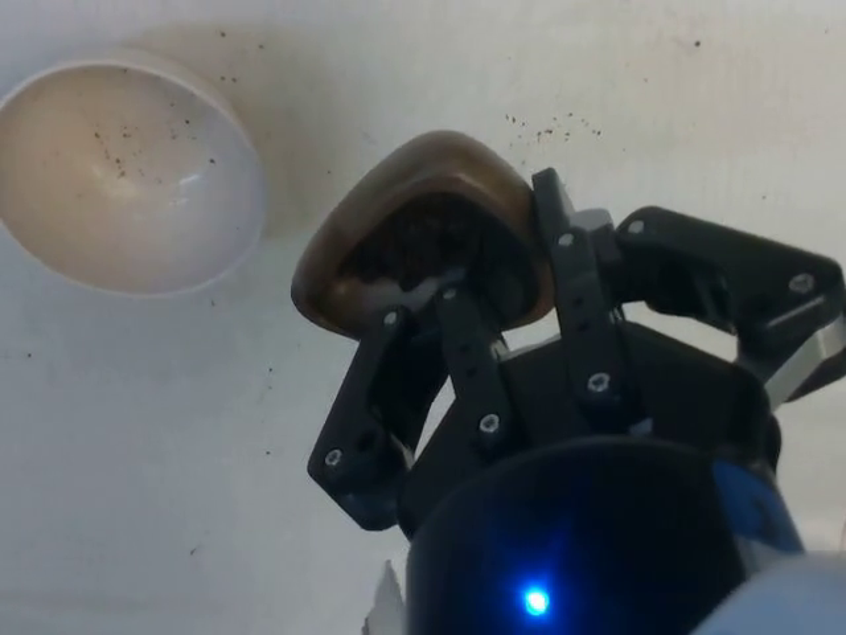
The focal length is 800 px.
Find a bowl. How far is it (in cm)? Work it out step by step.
Pixel: (134, 179)
Opposite edges: (132, 50), (132, 294)
Apparent span = 294 - 50 = 244 px
Real span ≈ 11.5 cm
Depth = focal length · real span / apparent span = 800 · 11.5 / 244 = 37.7 cm
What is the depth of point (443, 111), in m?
0.406
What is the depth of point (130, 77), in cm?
37.4
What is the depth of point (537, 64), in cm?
39.5
